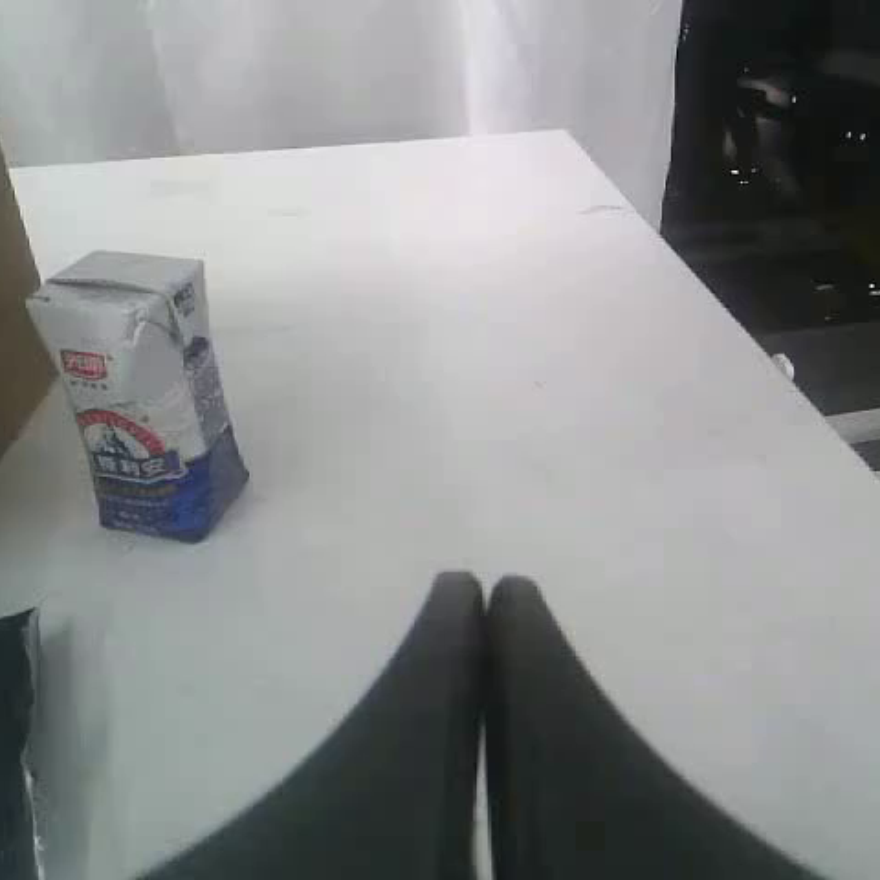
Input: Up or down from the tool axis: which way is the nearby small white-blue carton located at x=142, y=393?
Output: down
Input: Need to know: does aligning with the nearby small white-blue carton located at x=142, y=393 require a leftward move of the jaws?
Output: yes
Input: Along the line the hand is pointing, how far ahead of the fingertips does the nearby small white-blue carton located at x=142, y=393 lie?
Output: 19.6cm
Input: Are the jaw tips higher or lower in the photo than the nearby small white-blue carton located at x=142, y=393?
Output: lower
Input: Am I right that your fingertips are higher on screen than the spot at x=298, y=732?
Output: yes
